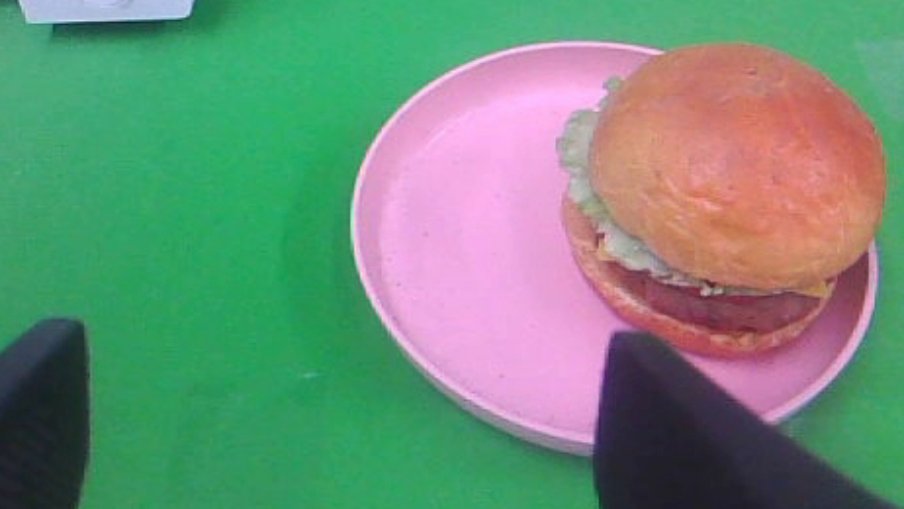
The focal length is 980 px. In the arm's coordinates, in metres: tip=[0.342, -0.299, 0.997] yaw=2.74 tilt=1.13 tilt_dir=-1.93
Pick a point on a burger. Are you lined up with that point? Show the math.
Burger: pixel (726, 196)
Going straight down, the gripper lands: below the picture
Error right in the picture ≈ 0.121 m
Error up in the picture ≈ 0.155 m
Picture right, in the arm's axes = (cos(yaw), sin(yaw)) = (cos(2.74), sin(2.74)) = (-0.920, 0.391)
Picture up, in the arm's axes = (-sin(yaw), cos(yaw)) = (-0.391, -0.920)
Move = error right × picture right + error up × picture up = 0.121 × (-0.920, 0.391) + 0.155 × (-0.391, -0.920) = (-0.172, -0.095) m
Goal = tip + move = (0.342, -0.299) + (-0.172, -0.095) = (0.170, -0.394) m
Length of the move = √((-0.172)² + (-0.095)²) = 0.196 m
Lined up (within 0.02 m)? 0.196 ≥ 0.02, so no
